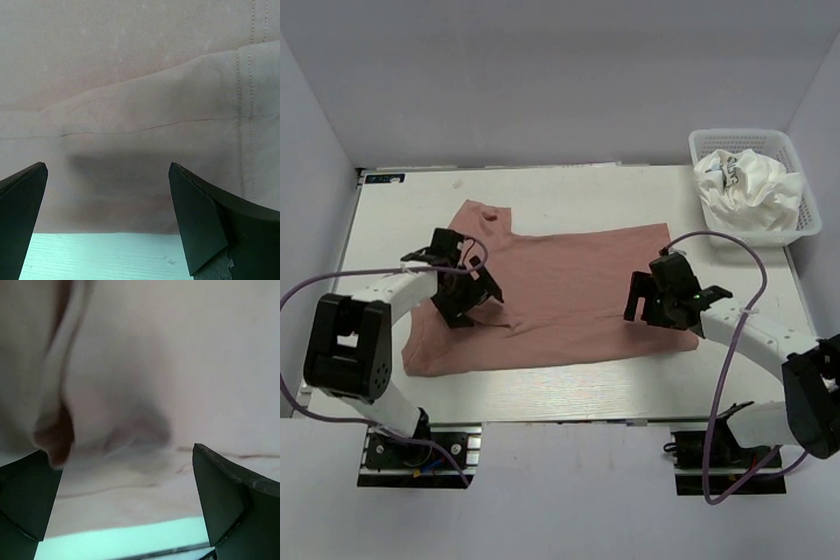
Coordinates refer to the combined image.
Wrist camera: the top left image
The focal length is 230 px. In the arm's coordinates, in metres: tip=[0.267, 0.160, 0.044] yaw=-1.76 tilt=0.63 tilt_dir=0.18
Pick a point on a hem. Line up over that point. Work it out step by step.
Hem: pixel (245, 116)
Spot straight below the gripper: (119, 153)
Offset right in the picture ≈ 0.084 m
Offset up in the picture ≈ 0.033 m
Picture right, in the arm's axes = (cos(yaw), sin(yaw)) = (cos(-1.76), sin(-1.76)) = (-0.188, -0.982)
Picture up, in the arm's axes = (-sin(yaw), cos(yaw)) = (0.982, -0.188)
Move = offset right × picture right + offset up × picture up = 0.084 × (-0.188, -0.982) + 0.033 × (0.982, -0.188) = (0.017, -0.089) m
Target = tip + move = (0.267, 0.160) + (0.017, -0.089) = (0.284, 0.071) m
Length of the move = √(0.017² + (-0.089)²) = 0.091 m
Already lined up (within 0.02 m)? 0.091 ≥ 0.02, so no
